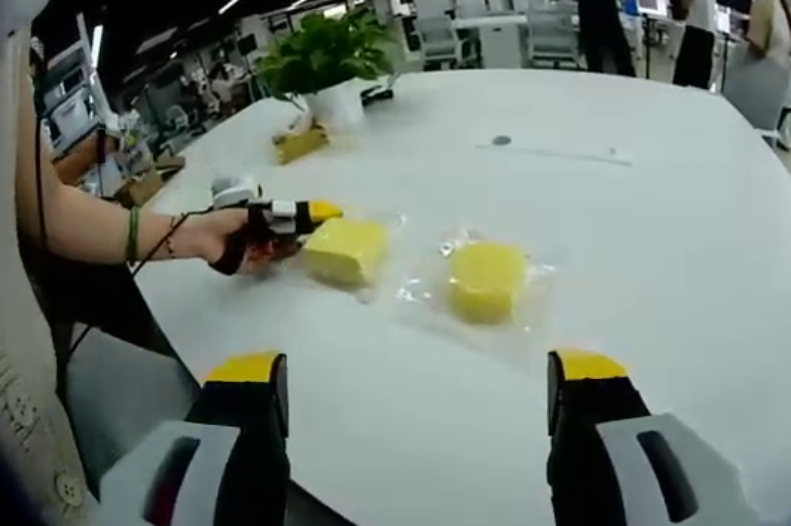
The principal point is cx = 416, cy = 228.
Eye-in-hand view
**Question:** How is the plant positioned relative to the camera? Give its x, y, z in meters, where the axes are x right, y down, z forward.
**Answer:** -0.209, -0.400, 0.660

